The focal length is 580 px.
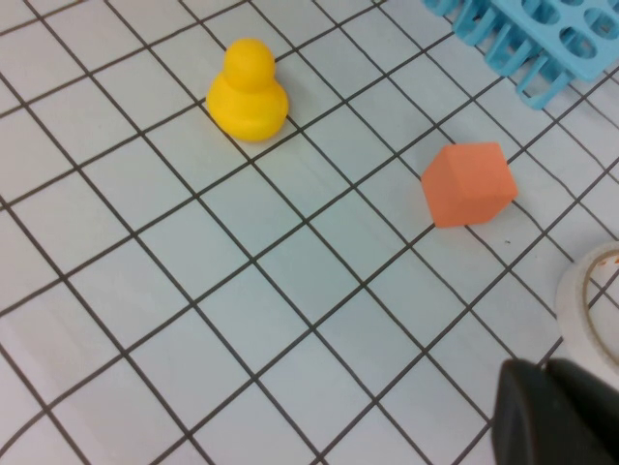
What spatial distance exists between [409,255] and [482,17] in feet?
0.68

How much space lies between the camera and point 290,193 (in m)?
0.35

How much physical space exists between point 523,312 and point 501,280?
0.02 meters

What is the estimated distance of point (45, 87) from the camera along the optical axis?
0.34 metres

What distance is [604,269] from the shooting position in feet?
1.23

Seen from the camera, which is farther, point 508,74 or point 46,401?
point 508,74

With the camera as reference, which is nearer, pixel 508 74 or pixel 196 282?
pixel 196 282

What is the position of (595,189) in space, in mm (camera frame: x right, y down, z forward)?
(201, -34, 404)

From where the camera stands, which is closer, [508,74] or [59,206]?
[59,206]

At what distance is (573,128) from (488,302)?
0.17 meters

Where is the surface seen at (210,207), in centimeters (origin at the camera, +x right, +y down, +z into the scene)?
(-5.2, -1.8, 33.2)

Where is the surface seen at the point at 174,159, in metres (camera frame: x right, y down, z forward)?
(-0.074, -0.046, 0.340)

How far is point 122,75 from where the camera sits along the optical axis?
14.02 inches

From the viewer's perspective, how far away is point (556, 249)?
37.3cm

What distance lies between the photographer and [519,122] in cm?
41.5

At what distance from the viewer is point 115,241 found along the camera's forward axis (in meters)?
0.31

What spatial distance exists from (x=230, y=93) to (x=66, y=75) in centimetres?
9.8

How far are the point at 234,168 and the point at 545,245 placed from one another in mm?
201

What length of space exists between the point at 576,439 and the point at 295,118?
312mm

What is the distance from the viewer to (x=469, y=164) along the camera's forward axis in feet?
1.10

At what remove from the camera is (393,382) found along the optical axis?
310mm
